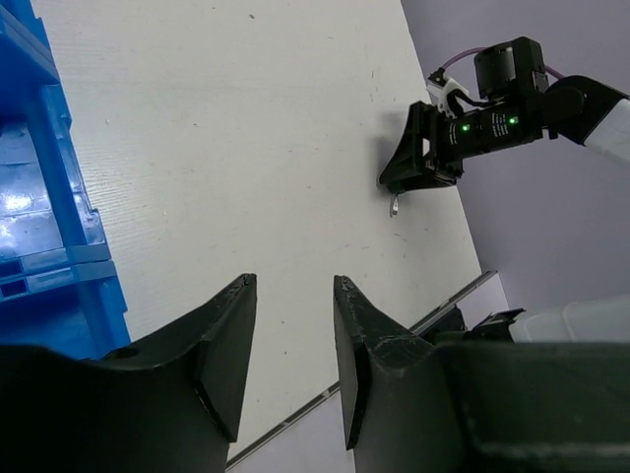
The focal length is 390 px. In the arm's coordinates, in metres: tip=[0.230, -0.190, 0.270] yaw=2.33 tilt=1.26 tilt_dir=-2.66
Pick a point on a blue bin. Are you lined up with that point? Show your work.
Blue bin: at (62, 301)
Going straight down, the gripper lands at: (130, 315)
Error right in the picture: about -0.041 m
Error up in the picture: about 0.011 m
Picture right, in the arm's axes = (cos(yaw), sin(yaw)) = (cos(2.33), sin(2.33)) = (-0.688, 0.725)
Picture up, in the arm's axes = (-sin(yaw), cos(yaw)) = (-0.725, -0.688)
Move = error right * picture right + error up * picture up = -0.041 * (-0.688, 0.725) + 0.011 * (-0.725, -0.688) = (0.020, -0.037) m
New position = tip + move = (0.230, -0.190) + (0.020, -0.037) = (0.250, -0.227) m
Length of the move = sqrt(0.020^2 + (-0.037)^2) = 0.042 m
Lined up (within 0.02 m)? 0.042 >= 0.02, so no
